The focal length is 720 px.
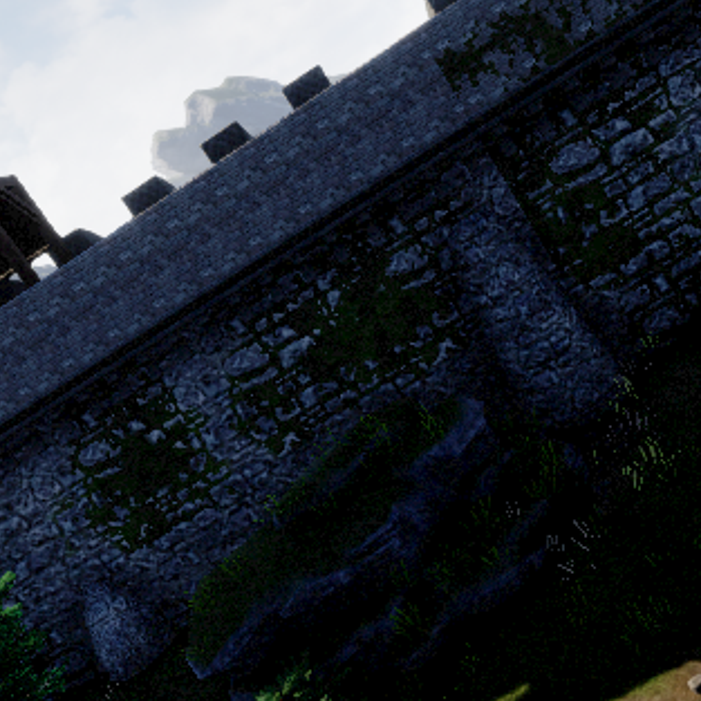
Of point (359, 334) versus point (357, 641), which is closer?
point (357, 641)

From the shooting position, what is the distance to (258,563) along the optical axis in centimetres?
1611

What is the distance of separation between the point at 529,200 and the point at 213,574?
12.1 meters

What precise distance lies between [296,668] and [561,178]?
42.0 ft

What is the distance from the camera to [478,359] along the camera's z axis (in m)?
19.4

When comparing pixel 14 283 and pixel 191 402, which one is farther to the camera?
pixel 14 283

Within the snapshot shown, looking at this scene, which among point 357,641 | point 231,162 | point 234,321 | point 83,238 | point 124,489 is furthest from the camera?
point 83,238

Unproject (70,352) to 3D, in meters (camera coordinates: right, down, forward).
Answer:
(-7.44, -0.02, 18.79)

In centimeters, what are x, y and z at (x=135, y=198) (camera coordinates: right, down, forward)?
(-674, -482, 2179)

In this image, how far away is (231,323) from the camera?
19.1 m

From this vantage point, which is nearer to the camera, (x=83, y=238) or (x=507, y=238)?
(x=507, y=238)

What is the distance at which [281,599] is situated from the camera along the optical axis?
586 inches

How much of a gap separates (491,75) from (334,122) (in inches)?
154

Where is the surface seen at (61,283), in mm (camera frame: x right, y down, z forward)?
(-7514, -1806, 18230)

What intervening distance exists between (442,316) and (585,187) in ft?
16.1

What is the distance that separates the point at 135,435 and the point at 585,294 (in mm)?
12796

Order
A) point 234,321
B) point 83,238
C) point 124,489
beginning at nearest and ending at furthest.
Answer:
point 234,321 → point 124,489 → point 83,238

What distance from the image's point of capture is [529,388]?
1825 centimetres

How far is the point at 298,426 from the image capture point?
20.0 meters

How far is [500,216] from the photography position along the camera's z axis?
18266 mm

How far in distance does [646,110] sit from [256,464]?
13784 millimetres

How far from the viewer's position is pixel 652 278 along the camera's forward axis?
18.8 m

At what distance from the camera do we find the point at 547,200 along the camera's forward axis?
59.8 feet
